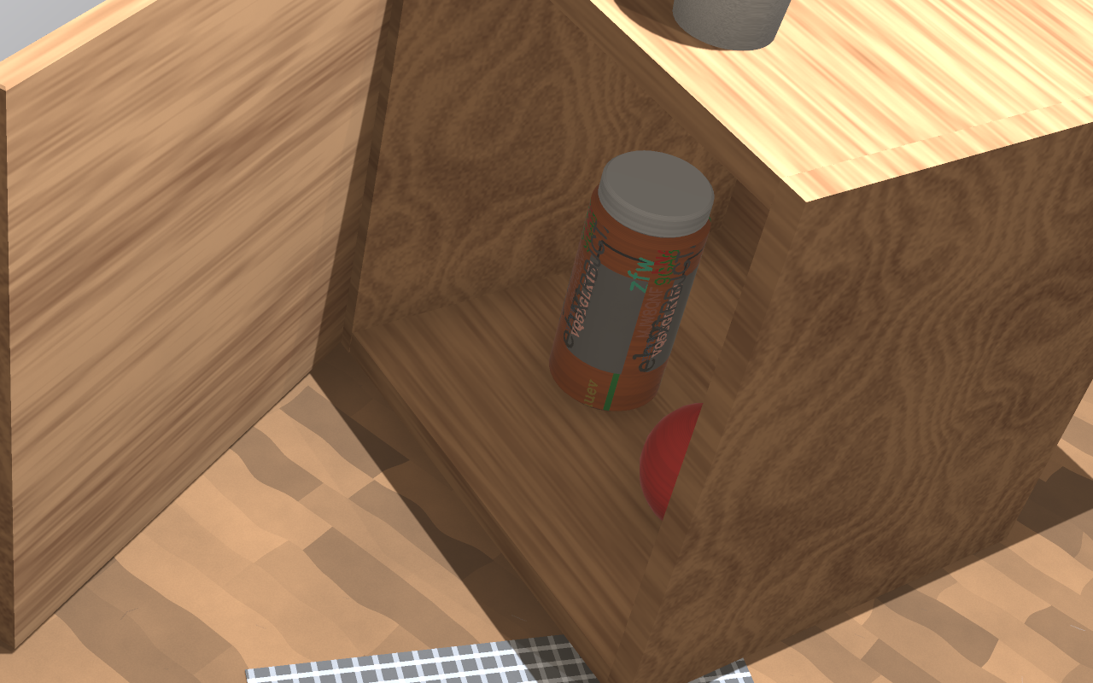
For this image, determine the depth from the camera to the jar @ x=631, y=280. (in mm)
About 974 millimeters
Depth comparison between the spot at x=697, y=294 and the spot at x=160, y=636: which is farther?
The spot at x=697, y=294
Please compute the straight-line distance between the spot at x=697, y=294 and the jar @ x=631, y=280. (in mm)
About 181 millimeters
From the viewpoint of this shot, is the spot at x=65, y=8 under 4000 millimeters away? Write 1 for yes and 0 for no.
1
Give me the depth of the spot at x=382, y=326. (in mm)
About 1066 millimeters
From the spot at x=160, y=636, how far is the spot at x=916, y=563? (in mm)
About 423 millimeters
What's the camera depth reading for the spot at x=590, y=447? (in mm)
About 1021 millimeters
